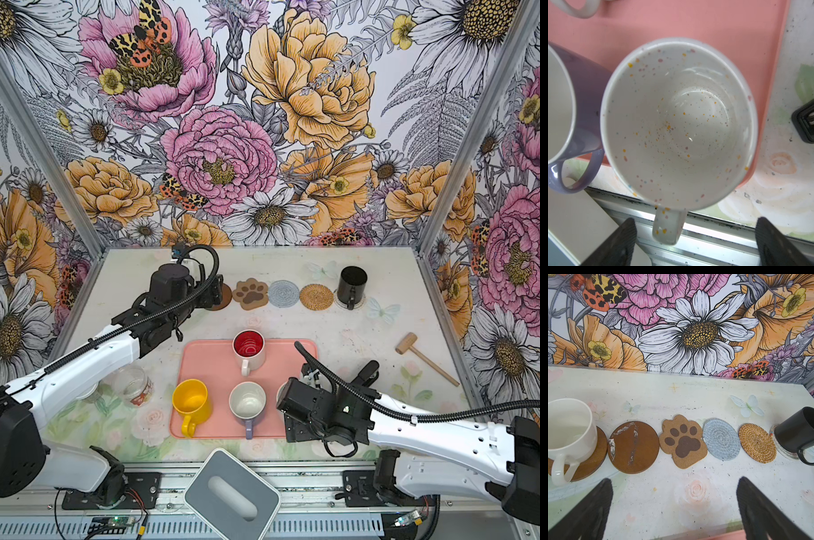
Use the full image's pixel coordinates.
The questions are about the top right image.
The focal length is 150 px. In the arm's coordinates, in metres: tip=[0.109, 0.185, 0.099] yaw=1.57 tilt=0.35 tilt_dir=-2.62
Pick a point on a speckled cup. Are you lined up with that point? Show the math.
Speckled cup: at (678, 122)
Going straight down, the gripper lands at: (707, 172)
Gap right in the image ≈ -0.032 m
Gap up in the image ≈ 0.057 m
Image right, in the arm's axes = (cos(yaw), sin(yaw)) = (cos(1.57), sin(1.57)) = (0.001, 1.000)
Image up, in the arm's axes = (-sin(yaw), cos(yaw)) = (-1.000, 0.001)
Move = gap right * image right + gap up * image up = -0.032 * (0.001, 1.000) + 0.057 * (-1.000, 0.001) = (-0.057, -0.032) m
Target = tip + move = (0.109, 0.185) + (-0.057, -0.032) = (0.052, 0.153) m
Distance to move = sqrt((-0.057)^2 + (-0.032)^2) = 0.065 m
Lined up (within 0.02 m)? 0.065 >= 0.02, so no
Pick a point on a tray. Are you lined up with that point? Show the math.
Tray: at (694, 20)
Going straight down, the gripper lands at: (707, 172)
Gap right in the image ≈ -0.016 m
Gap up in the image ≈ 0.158 m
Image right, in the arm's axes = (cos(yaw), sin(yaw)) = (cos(1.57), sin(1.57)) = (0.001, 1.000)
Image up, in the arm's axes = (-sin(yaw), cos(yaw)) = (-1.000, 0.001)
Move = gap right * image right + gap up * image up = -0.016 * (0.001, 1.000) + 0.158 * (-1.000, 0.001) = (-0.158, -0.016) m
Target = tip + move = (0.109, 0.185) + (-0.158, -0.016) = (-0.049, 0.169) m
Distance to move = sqrt((-0.158)^2 + (-0.016)^2) = 0.159 m
Lined up (within 0.02 m)? 0.159 >= 0.02, so no
